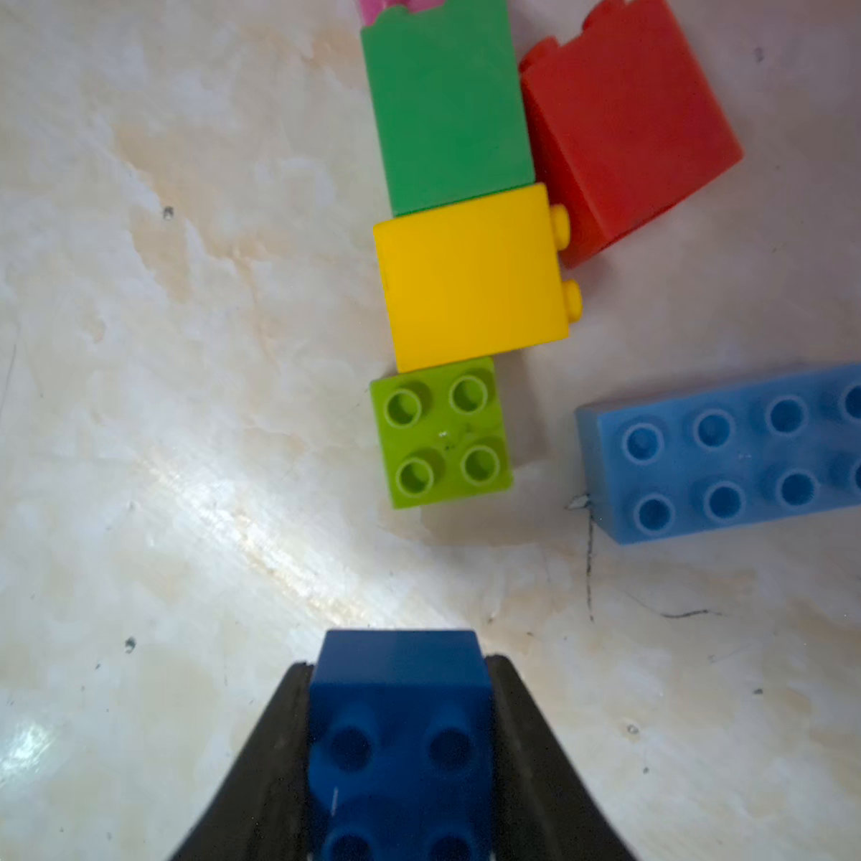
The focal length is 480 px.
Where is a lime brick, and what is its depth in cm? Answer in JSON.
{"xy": [440, 422], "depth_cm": 12.0}
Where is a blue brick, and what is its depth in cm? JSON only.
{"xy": [737, 455], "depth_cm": 11.7}
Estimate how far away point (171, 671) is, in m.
0.153
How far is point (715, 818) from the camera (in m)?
0.142
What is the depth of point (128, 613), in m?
0.152
